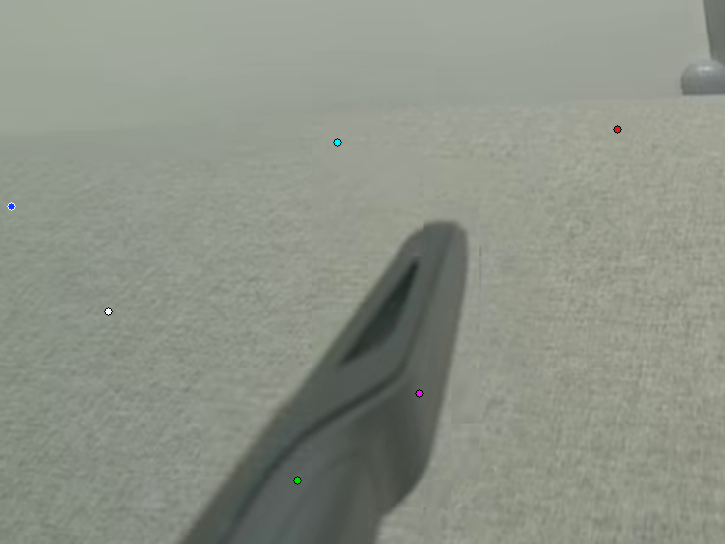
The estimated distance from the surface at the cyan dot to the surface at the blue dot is 15.2 cm.
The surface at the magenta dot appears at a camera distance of 8.9 cm.
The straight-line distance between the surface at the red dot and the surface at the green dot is 29.3 cm.
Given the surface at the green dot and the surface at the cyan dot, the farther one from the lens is the surface at the cyan dot.
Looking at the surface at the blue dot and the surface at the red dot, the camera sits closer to the surface at the red dot.
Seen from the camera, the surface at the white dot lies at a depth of 33.4 cm.
